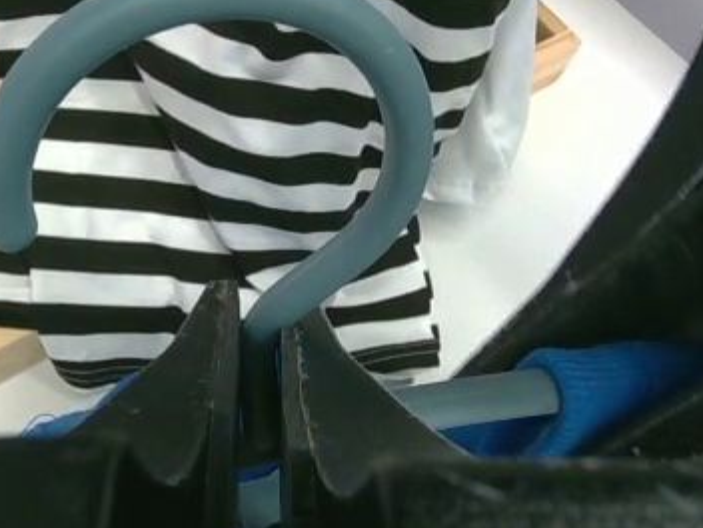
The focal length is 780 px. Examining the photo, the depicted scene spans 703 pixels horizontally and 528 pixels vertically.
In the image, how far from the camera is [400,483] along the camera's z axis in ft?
0.112

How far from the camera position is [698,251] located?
0.163 meters

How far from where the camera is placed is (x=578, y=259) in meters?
0.164

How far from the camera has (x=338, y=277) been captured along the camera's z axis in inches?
4.56

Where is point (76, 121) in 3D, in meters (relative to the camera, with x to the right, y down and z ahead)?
(-0.162, -0.084, 0.442)

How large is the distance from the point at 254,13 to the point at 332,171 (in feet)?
1.135

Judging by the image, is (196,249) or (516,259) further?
(516,259)

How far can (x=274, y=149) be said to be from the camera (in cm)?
40.9

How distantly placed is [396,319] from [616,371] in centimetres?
36.4

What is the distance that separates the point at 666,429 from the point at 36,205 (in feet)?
1.235

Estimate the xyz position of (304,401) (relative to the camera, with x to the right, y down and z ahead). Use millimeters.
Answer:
(-6, 15, 90)

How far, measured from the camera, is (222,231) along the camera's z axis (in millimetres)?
458

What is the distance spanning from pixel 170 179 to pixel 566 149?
344mm

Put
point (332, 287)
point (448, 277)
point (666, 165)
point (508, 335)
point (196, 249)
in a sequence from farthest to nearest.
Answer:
point (448, 277)
point (196, 249)
point (508, 335)
point (666, 165)
point (332, 287)

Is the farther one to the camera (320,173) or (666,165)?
(320,173)

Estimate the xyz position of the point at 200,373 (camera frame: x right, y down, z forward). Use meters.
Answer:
(-0.019, 0.014, 0.097)

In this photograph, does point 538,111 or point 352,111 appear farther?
point 538,111

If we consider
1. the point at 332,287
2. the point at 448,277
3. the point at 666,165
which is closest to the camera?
the point at 332,287

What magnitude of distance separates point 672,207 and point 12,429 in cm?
42.3

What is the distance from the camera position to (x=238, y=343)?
0.114 metres

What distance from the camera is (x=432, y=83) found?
0.380 meters

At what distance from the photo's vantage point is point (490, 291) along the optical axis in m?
0.575
